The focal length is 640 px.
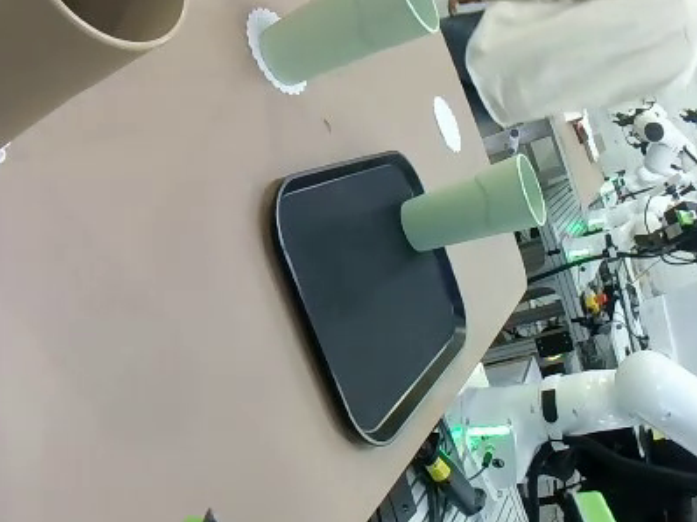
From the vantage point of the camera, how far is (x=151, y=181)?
43.2 centimetres

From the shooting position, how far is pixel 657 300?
2.531 metres

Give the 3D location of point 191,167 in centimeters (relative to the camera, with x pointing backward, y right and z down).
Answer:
(-47.2, -12.0, -7.2)

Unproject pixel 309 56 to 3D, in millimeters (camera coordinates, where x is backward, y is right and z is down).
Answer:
(-580, -39, -193)

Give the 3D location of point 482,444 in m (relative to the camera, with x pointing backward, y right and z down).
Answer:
(-1.047, 0.229, 0.315)

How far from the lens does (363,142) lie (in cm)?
73.0

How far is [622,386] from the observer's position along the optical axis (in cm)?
94.2

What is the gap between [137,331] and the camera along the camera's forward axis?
0.387m

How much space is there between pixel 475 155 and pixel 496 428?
484mm

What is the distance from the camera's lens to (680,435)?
2.880 feet

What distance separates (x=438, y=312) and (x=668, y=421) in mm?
439

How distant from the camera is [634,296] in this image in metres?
2.812

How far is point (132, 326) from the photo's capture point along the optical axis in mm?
383

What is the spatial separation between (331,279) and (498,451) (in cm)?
62.1

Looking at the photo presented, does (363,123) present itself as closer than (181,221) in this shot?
No

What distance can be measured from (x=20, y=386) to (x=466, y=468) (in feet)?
2.861

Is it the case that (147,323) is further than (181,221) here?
No

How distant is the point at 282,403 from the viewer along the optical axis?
1.595 ft

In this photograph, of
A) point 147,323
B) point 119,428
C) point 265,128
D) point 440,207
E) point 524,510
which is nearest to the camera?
point 119,428

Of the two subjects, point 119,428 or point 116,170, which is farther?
point 116,170

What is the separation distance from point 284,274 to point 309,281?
3.1 centimetres

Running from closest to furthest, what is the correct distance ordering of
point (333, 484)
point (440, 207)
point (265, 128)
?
point (333, 484)
point (265, 128)
point (440, 207)

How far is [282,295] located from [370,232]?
18.6 cm
